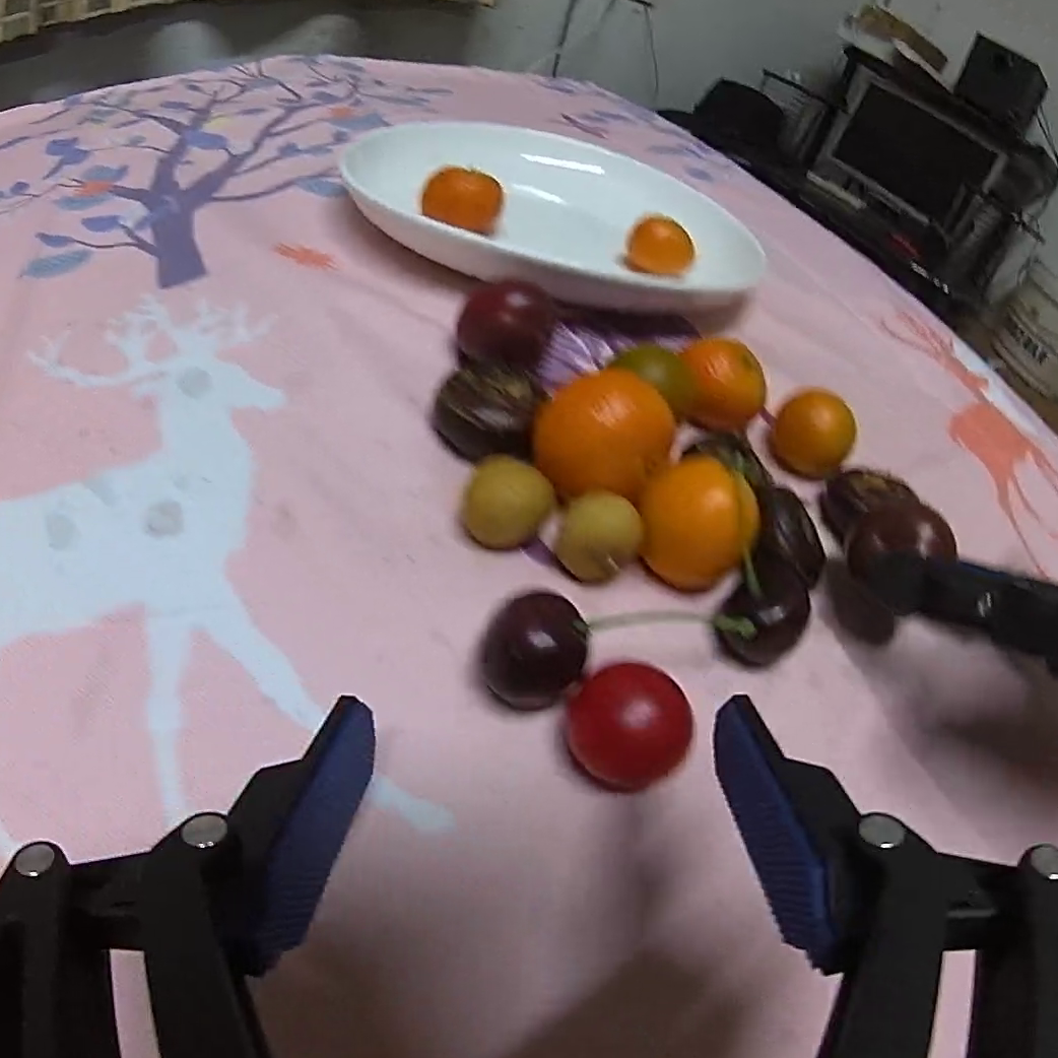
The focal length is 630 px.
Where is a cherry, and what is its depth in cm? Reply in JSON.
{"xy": [629, 719], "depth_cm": 13.6}
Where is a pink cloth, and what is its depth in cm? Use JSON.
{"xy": [543, 990], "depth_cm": 11.1}
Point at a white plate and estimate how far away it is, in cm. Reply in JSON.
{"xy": [578, 197], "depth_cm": 38.2}
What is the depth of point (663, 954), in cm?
12.2
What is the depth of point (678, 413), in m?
0.223
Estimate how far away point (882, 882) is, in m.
0.062
